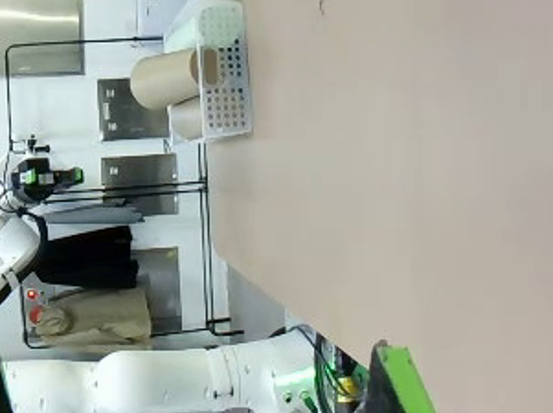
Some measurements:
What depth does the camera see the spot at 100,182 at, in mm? Somewhere near 4259 mm.
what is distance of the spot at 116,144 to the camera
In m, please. Looks like 4.268 m.
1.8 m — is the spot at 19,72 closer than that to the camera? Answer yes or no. no
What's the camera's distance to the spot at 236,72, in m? Around 0.920 m.
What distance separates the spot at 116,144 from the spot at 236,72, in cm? Looks like 349.8 cm.
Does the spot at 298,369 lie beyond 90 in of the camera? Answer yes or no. no
